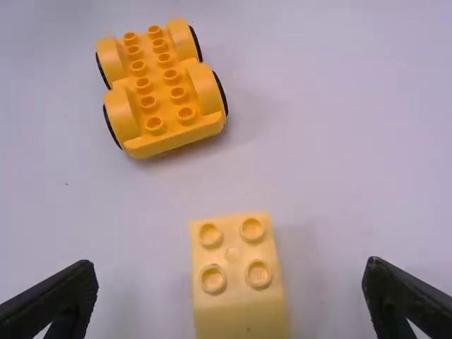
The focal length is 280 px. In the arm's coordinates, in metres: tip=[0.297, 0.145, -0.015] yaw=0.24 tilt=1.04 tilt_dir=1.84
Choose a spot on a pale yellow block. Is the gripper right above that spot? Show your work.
Pale yellow block: at (236, 255)
Spot straight below the gripper: (228, 274)
Gap right in the picture ≈ 0.004 m
Gap up in the picture ≈ 0.006 m
Picture right, in the arm's axes = (cos(yaw), sin(yaw)) = (cos(0.24), sin(0.24)) = (0.971, 0.238)
Picture up, in the arm's axes = (-sin(yaw), cos(yaw)) = (-0.238, 0.971)
Move = gap right * picture right + gap up * picture up = 0.004 * (0.971, 0.238) + 0.006 * (-0.238, 0.971) = (0.002, 0.007) m
New position = tip + move = (0.297, 0.145) + (0.002, 0.007) = (0.299, 0.152) m
Length of the move = sqrt(0.002^2 + 0.007^2) = 0.007 m
Lined up (within 0.02 m)? 0.007 < 0.02, so yes
